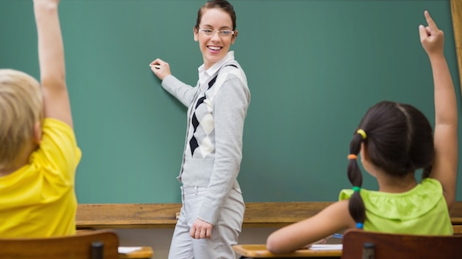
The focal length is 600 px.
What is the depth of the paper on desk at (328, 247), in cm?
189.6
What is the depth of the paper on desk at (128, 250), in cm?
175.2
